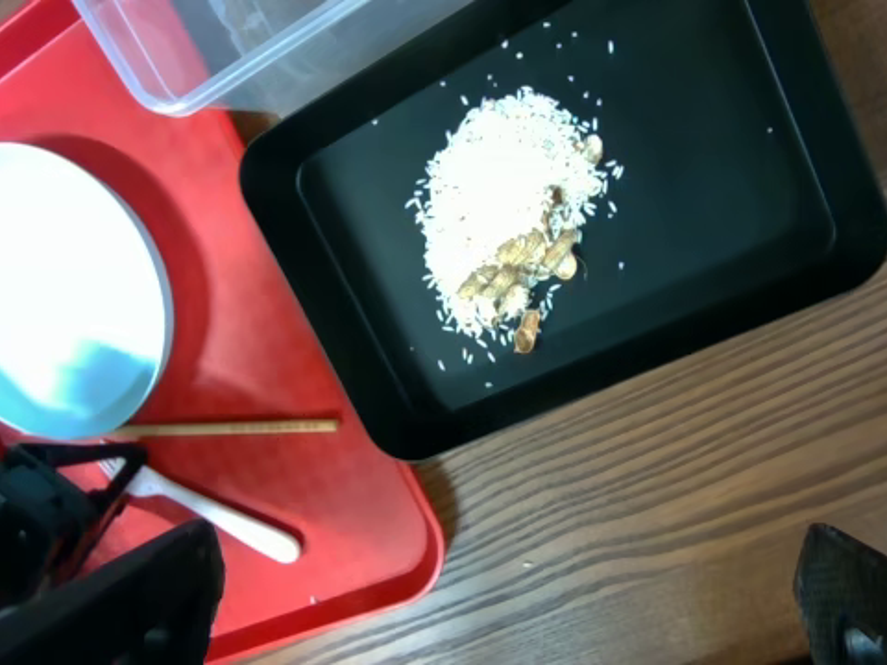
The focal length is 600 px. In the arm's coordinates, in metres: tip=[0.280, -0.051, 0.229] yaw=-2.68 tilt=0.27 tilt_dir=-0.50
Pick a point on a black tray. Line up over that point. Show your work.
Black tray: at (745, 233)
Spot straight below the gripper: (578, 306)
Offset right in the image ≈ 0.083 m
Offset up in the image ≈ 0.040 m
Image right, in the arm's axes = (cos(yaw), sin(yaw)) = (cos(-2.68), sin(-2.68)) = (-0.895, -0.445)
Image up, in the arm's axes = (-sin(yaw), cos(yaw)) = (0.445, -0.895)
Move = offset right × image right + offset up × image up = 0.083 × (-0.895, -0.445) + 0.040 × (0.445, -0.895) = (-0.056, -0.073) m
New position = tip + move = (0.280, -0.051) + (-0.056, -0.073) = (0.224, -0.124) m
Distance to move = √((-0.056)² + (-0.073)²) = 0.092 m
Lined up before the move (within 0.02 m)? 0.092 ≥ 0.02, so no
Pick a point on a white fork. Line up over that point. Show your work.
White fork: at (265, 538)
Spot straight below the gripper: (578, 306)
Offset right in the image ≈ -0.197 m
Offset up in the image ≈ -0.161 m
Image right, in the arm's axes = (cos(yaw), sin(yaw)) = (cos(-2.68), sin(-2.68)) = (-0.895, -0.445)
Image up, in the arm's axes = (-sin(yaw), cos(yaw)) = (0.445, -0.895)
Move = offset right × image right + offset up × image up = -0.197 × (-0.895, -0.445) + (-0.161) × (0.445, -0.895) = (0.105, 0.232) m
New position = tip + move = (0.280, -0.051) + (0.105, 0.232) = (0.385, 0.181) m
Distance to move = √(0.105² + 0.232²) = 0.255 m
Lined up before the move (within 0.02 m)? 0.255 ≥ 0.02, so no
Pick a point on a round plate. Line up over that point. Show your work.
Round plate: at (47, 313)
Spot straight below the gripper: (578, 306)
Offset right in the image ≈ -0.343 m
Offset up in the image ≈ -0.018 m
Image right, in the arm's axes = (cos(yaw), sin(yaw)) = (cos(-2.68), sin(-2.68)) = (-0.895, -0.445)
Image up, in the arm's axes = (-sin(yaw), cos(yaw)) = (0.445, -0.895)
Move = offset right × image right + offset up × image up = -0.343 × (-0.895, -0.445) + (-0.018) × (0.445, -0.895) = (0.299, 0.169) m
New position = tip + move = (0.280, -0.051) + (0.299, 0.169) = (0.579, 0.118) m
Distance to move = √(0.299² + 0.169²) = 0.343 m
Lined up before the move (within 0.02 m)? 0.343 ≥ 0.02, so no
